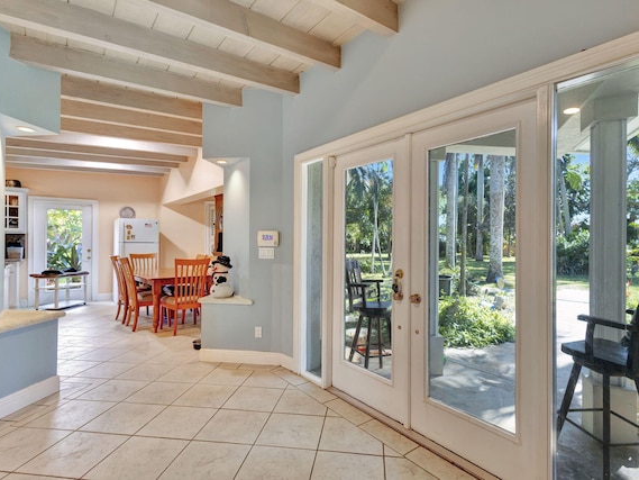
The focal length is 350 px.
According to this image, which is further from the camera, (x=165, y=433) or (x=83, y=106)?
(x=83, y=106)

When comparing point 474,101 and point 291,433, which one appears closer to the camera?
point 474,101

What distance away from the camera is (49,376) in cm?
304

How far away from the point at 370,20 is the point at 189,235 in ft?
22.7

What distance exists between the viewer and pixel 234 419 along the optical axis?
255 cm

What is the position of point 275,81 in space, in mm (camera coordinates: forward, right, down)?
(3277, -404, -1478)

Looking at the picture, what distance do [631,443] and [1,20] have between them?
409 cm

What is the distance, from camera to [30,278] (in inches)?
278

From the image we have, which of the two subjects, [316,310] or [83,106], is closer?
[316,310]

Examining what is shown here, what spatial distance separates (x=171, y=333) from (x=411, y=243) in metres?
4.09

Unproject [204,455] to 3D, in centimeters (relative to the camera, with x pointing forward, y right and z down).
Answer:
(212, -68, 129)

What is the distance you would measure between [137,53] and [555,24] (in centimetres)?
269

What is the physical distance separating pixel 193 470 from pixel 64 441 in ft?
3.21

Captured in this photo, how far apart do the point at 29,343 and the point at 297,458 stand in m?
2.35

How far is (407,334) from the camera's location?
235cm

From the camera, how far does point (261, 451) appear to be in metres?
2.16

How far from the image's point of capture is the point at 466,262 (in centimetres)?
207

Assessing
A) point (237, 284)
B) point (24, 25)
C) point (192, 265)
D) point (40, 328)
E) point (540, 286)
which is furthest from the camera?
point (192, 265)

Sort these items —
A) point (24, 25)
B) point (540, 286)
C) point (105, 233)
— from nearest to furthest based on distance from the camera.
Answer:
point (540, 286)
point (24, 25)
point (105, 233)

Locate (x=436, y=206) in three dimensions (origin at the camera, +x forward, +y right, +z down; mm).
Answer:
(2207, 750, -216)

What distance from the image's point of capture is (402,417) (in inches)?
92.8

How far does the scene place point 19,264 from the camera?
6.81 m

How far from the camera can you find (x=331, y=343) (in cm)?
303
